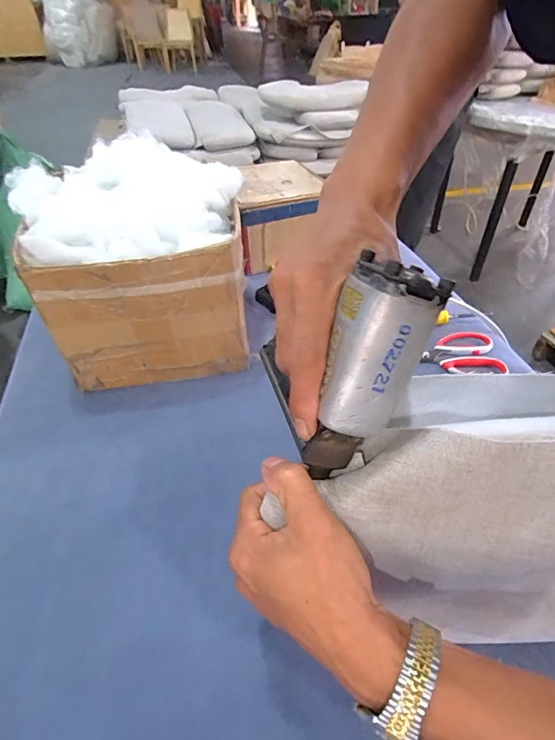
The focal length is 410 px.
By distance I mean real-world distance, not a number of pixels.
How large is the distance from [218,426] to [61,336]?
220mm

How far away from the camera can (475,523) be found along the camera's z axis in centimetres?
23.0

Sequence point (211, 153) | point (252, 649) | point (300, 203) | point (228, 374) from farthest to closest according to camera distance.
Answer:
1. point (211, 153)
2. point (300, 203)
3. point (228, 374)
4. point (252, 649)

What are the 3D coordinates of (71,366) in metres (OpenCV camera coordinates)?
(-0.268, -0.003, 0.552)

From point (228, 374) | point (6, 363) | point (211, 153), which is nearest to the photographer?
point (228, 374)

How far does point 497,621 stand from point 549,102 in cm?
202.7

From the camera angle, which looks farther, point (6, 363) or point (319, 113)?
point (6, 363)

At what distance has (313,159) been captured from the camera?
163.3cm

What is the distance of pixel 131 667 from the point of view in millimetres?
339

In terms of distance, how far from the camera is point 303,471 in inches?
9.27

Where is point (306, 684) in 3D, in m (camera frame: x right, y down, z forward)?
(0.025, 0.259, 0.322)

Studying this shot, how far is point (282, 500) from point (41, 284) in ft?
1.253

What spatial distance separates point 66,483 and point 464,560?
0.424 metres

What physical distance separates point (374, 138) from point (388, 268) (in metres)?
0.137

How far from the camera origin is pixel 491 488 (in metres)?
0.215

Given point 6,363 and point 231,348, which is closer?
point 231,348

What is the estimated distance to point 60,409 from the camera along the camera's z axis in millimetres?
562

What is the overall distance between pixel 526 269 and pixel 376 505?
2358mm

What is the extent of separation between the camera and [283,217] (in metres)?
0.756

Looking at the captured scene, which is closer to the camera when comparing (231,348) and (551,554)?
(551,554)

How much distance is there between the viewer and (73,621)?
0.365 m

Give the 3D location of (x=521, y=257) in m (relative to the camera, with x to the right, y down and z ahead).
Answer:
(1.307, -0.593, 2.134)

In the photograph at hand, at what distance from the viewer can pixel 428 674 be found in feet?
0.607
